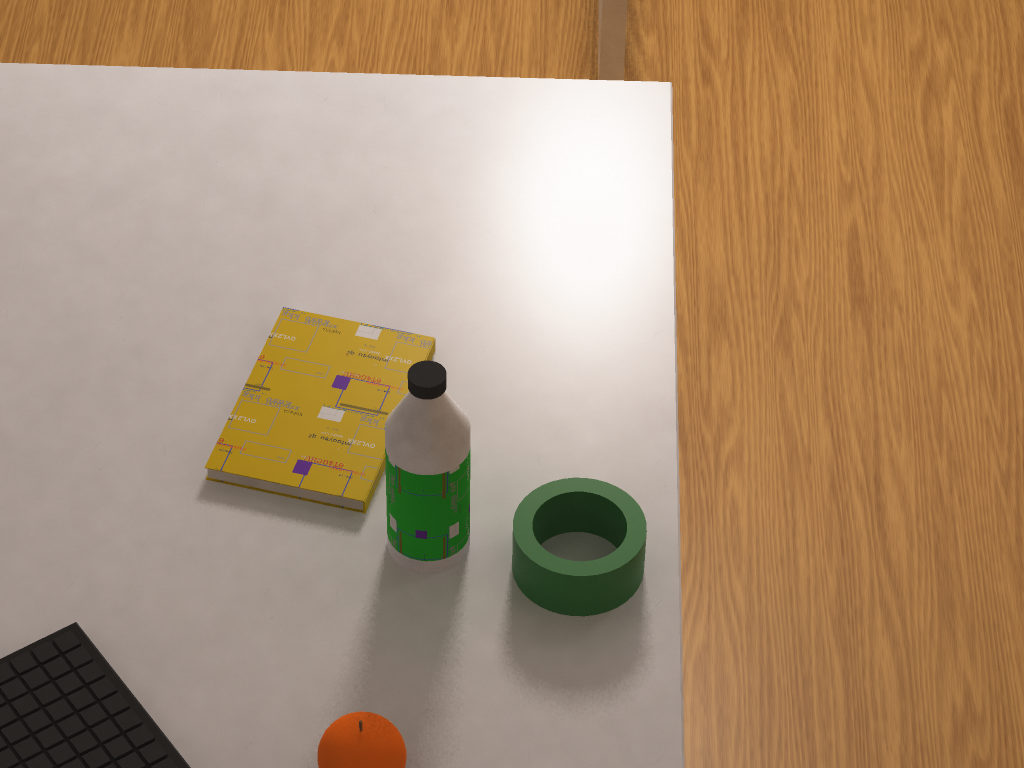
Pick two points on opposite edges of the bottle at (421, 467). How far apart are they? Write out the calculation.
Real size ≈ 6.5 cm
Opposite edges: (386, 467), (469, 467)
Apparent size = 469 − 386 = 83 px
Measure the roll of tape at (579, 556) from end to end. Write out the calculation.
Real size ≈ 11.6 cm
Opposite edges: (579, 478), (579, 615)
Apparent size = 615 − 478 = 137 px
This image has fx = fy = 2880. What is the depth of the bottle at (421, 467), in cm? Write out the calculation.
Depth = focal length × real size ÷ apparent size = 2880 × 6.5 ÷ 83 = 225.5 cm
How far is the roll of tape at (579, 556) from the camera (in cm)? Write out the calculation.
Depth = focal length × real size ÷ apparent size = 2880 × 11.6 ÷ 137 = 243.9 cm
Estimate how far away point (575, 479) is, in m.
2.337
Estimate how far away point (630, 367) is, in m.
2.501
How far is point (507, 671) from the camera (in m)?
2.253
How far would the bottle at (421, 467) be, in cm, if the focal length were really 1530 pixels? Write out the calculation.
Depth = focal length × real size ÷ apparent size = 1530 × 6.5 ÷ 83 = 119.8 cm
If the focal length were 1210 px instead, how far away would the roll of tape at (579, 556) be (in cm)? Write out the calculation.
Depth = focal length × real size ÷ apparent size = 1210 × 11.6 ÷ 137 = 102.5 cm
